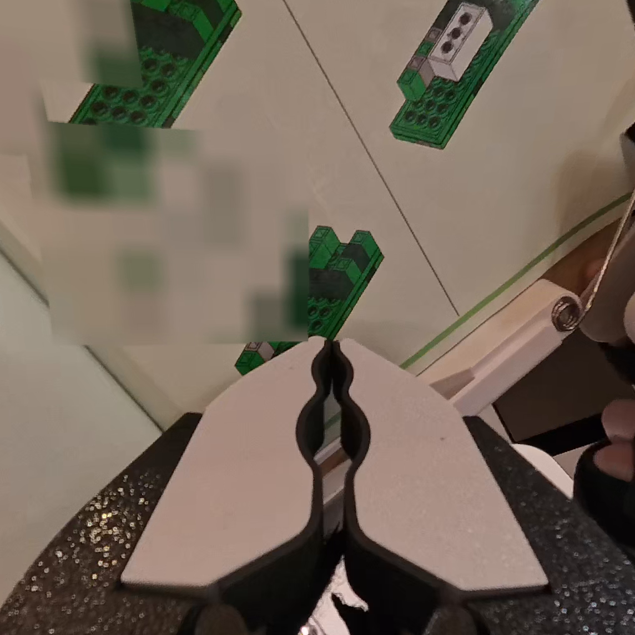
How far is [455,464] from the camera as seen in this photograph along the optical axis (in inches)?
3.16

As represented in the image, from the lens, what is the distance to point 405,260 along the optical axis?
148mm

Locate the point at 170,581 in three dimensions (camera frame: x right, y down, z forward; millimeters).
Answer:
(-21, 38, 60)

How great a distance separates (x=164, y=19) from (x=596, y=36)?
0.465ft

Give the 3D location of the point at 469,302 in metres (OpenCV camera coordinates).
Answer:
(0.054, -0.004, 0.155)

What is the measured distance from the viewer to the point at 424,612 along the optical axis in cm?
6.2

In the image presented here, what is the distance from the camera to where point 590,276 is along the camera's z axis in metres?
0.16

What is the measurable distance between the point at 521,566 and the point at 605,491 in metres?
0.13

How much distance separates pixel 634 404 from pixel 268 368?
0.15 meters

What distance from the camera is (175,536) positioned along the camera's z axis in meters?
0.07

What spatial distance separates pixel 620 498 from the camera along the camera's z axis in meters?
0.15

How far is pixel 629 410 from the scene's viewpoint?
0.536 ft

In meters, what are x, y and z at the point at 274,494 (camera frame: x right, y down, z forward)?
(-0.007, 0.031, 0.074)

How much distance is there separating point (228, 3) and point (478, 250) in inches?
4.00

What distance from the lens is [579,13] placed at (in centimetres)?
16.3

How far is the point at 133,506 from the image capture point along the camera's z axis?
0.07m
